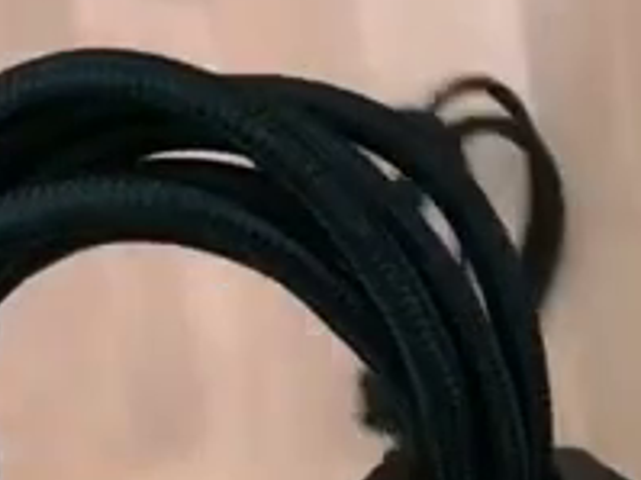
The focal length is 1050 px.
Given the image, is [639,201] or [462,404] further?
[639,201]

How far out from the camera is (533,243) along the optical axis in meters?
0.278

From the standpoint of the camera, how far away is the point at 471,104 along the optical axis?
0.295 m

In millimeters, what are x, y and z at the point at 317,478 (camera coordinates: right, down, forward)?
(-1, 67, 288)

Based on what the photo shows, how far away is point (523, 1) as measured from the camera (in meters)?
0.297

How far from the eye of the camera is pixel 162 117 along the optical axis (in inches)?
3.78

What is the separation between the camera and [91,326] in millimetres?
325

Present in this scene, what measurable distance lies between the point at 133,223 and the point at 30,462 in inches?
9.86

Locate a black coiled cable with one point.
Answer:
(159, 355)

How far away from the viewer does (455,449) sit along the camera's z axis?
0.291 ft

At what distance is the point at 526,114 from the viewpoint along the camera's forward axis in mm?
287

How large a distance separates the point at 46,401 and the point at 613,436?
17.1 cm

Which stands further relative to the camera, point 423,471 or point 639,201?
point 639,201

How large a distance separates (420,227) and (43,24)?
290 mm

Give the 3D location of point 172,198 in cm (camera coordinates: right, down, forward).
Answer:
(-1.3, -0.3, 9.2)

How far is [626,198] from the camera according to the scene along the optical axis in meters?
0.275

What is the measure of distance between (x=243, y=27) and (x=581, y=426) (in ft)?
0.517
